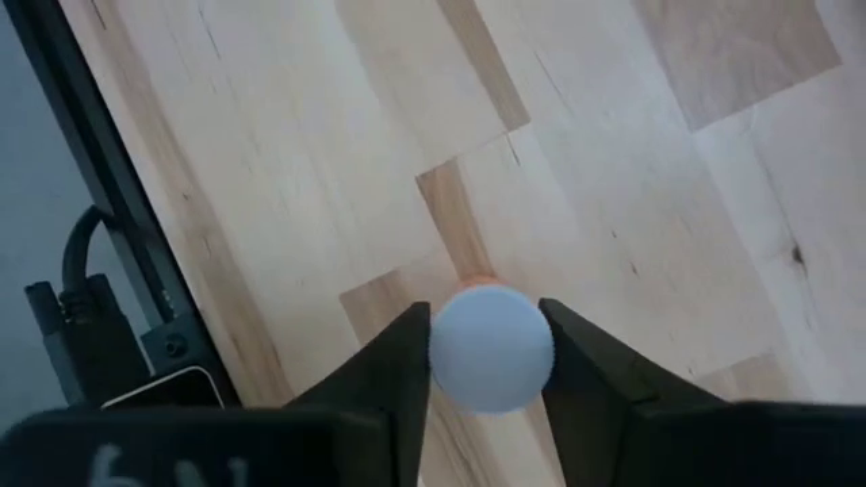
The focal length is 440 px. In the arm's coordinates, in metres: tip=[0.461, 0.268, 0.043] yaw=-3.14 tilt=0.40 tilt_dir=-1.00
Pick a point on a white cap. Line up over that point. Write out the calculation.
White cap: at (490, 348)
Going straight down, the gripper lands at: (477, 320)
Gap right in the picture ~ 0.005 m
Gap up in the picture ~ -0.001 m
Picture right, in the arm's axes = (cos(yaw), sin(yaw)) = (cos(-3.14), sin(-3.14)) = (-1.000, -0.002)
Picture up, in the arm's axes = (-sin(yaw), cos(yaw)) = (0.002, -1.000)
Move = gap right * picture right + gap up * picture up = 0.005 * (-1.000, -0.002) + (-0.001) * (0.002, -1.000) = (-0.005, 0.001) m
Goal = tip + move = (0.461, 0.268) + (-0.005, 0.001) = (0.456, 0.269) m
Distance to move = sqrt((-0.005)**2 + 0.001**2) = 0.005 m
Already lined up (within 0.02 m)? 0.005 < 0.02, so yes
